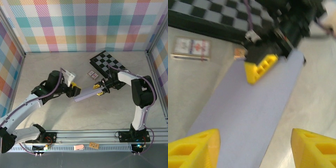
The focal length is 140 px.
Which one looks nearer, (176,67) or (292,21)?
(292,21)

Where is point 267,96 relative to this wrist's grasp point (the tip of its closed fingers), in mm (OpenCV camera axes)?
(21, -17, 116)

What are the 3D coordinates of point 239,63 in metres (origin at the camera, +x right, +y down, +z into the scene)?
(-0.026, -0.043, 0.298)

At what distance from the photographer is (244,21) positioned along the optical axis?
40.9 cm

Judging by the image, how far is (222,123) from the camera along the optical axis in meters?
0.217

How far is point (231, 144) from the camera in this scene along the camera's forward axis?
7.42 inches

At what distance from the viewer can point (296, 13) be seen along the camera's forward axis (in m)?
0.242

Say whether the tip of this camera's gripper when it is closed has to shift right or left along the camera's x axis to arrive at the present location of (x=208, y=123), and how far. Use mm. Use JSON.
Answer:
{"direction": "left", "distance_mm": 76}

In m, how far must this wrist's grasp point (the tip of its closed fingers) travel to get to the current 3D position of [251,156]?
0.096

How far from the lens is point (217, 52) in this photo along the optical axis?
383mm

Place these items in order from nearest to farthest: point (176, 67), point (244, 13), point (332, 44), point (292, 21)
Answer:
point (292, 21) → point (176, 67) → point (244, 13) → point (332, 44)

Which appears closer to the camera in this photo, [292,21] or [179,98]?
[292,21]

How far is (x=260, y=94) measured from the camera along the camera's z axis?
0.706 feet

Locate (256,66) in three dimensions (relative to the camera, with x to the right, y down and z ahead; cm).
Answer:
(0.7, -2.8, 21.6)

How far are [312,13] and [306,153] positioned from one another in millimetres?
254

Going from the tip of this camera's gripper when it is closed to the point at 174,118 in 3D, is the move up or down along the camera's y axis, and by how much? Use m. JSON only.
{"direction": "down", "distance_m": 0.034}

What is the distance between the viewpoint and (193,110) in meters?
0.296

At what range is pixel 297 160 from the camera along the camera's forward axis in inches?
3.23

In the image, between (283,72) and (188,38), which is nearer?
(283,72)

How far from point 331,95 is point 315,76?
75mm

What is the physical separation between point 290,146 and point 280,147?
0.025 metres

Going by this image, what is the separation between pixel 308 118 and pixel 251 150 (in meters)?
0.240

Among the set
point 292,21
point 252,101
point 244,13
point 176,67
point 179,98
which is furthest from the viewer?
point 244,13

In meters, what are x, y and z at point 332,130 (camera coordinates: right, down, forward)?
(0.218, 0.127, 0.366)

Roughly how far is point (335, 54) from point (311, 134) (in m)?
0.556

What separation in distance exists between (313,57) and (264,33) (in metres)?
0.319

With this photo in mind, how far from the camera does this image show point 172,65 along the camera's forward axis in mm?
331
